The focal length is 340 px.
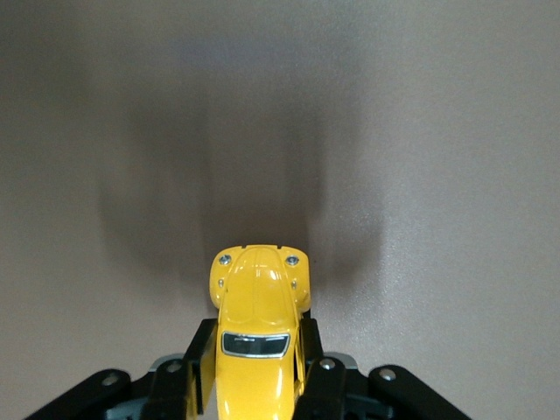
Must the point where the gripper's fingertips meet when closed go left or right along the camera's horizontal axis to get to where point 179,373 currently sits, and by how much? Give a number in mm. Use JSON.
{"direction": "left", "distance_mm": 23}

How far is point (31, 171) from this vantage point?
0.575 feet

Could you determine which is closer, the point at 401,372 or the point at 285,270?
the point at 401,372

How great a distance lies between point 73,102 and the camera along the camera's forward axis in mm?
169

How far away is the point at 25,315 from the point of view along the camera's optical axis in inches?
7.39

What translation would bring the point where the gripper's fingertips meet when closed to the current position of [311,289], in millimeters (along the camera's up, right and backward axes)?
(20, 26, -8)

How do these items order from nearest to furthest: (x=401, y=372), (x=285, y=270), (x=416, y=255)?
(x=401, y=372) → (x=285, y=270) → (x=416, y=255)

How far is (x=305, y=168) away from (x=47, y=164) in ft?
0.44

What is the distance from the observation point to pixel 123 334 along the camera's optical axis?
185 mm

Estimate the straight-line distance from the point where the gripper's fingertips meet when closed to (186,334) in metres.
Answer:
0.04

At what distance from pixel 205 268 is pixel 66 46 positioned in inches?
5.07

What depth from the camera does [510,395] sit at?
0.561ft

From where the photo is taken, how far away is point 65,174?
174 millimetres

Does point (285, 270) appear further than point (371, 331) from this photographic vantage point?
No

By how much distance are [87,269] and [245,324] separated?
0.10 metres

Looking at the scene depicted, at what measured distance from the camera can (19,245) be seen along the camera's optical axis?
0.18 m

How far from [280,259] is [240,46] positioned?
0.10 m

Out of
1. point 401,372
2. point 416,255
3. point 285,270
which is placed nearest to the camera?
point 401,372

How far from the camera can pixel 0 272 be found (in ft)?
0.61

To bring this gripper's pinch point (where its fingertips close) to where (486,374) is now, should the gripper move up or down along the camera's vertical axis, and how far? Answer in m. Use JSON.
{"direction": "down", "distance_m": 0.024}

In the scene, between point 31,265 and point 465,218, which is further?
point 31,265

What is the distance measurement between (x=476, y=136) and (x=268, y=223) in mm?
106

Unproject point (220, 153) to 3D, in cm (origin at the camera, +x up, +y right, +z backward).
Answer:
(2.8, -3.1, -16.6)

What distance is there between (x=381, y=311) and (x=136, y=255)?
13.0 centimetres

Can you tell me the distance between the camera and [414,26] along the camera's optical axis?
0.494ft

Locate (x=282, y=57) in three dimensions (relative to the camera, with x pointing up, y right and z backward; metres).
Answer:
(0.072, 0.000, -0.157)

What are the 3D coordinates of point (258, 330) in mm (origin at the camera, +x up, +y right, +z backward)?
(-48, -10, -136)
